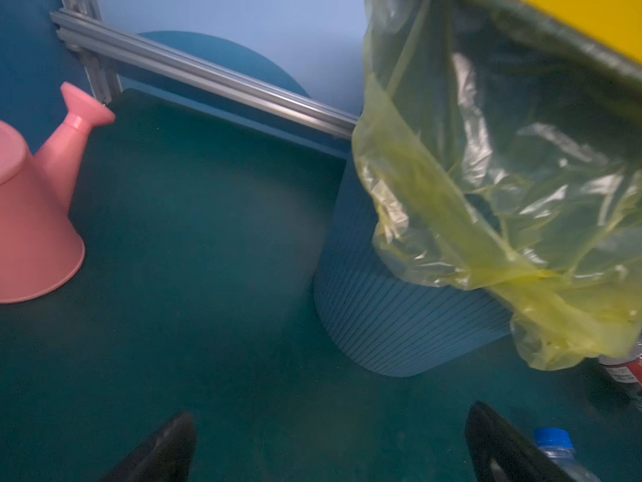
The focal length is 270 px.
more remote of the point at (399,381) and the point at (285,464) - The point at (399,381).
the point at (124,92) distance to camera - 0.485 m.
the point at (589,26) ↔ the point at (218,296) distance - 0.317 m.
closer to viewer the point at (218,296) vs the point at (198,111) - The point at (218,296).
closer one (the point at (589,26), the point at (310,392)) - The point at (589,26).
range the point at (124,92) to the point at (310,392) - 0.542 m.
